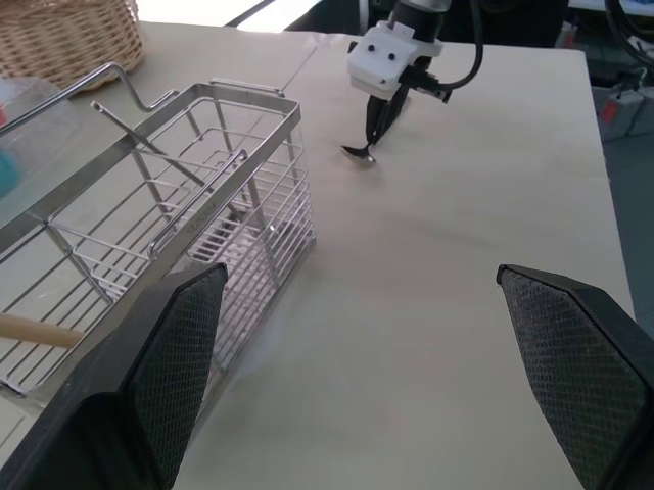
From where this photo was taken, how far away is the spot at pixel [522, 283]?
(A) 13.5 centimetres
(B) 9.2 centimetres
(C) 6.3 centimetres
(B) 9.2 centimetres
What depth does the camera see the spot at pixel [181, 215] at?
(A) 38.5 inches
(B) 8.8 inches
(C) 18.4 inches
(B) 8.8 inches
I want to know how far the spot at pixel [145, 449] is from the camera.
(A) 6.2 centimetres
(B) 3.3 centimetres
(A) 6.2 centimetres
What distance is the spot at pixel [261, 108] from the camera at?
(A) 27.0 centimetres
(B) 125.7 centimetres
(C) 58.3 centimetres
(A) 27.0 centimetres
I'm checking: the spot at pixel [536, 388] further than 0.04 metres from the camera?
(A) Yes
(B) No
(A) Yes
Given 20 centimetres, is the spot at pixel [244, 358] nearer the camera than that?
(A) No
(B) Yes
(A) No
